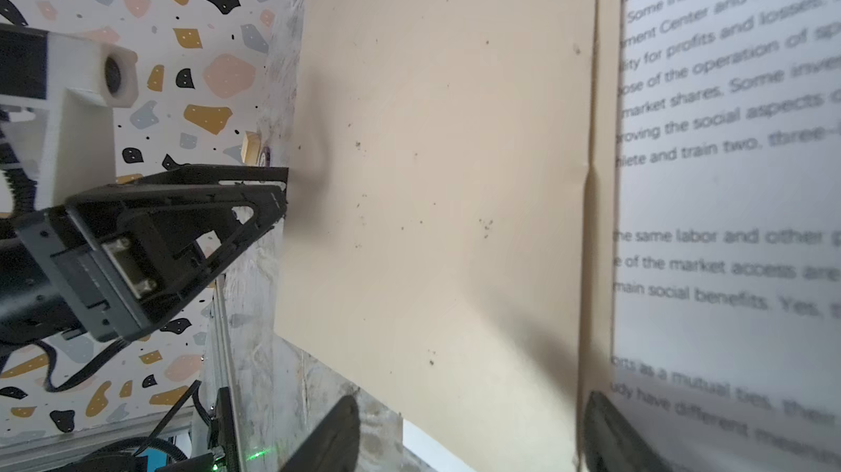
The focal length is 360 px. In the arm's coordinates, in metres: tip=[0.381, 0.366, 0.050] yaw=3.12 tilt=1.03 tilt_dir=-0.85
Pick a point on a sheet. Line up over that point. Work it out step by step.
Sheet: pixel (429, 295)
Going straight down, the gripper lands at: (527, 395)
Error right in the picture ≈ -0.045 m
Error up in the picture ≈ 0.029 m
Picture right, in the arm's axes = (cos(yaw), sin(yaw)) = (cos(3.12), sin(3.12)) = (-1.000, 0.022)
Picture up, in the arm's axes = (-sin(yaw), cos(yaw)) = (-0.022, -1.000)
Move = error right · picture right + error up · picture up = -0.045 · (-1.000, 0.022) + 0.029 · (-0.022, -1.000) = (0.044, -0.030) m
Target = tip + move = (0.381, 0.366) + (0.044, -0.030) = (0.425, 0.336) m
Distance to move = √(0.044² + (-0.030)²) = 0.053 m
Lined up already (within 0.02 m)? 0.053 ≥ 0.02, so no
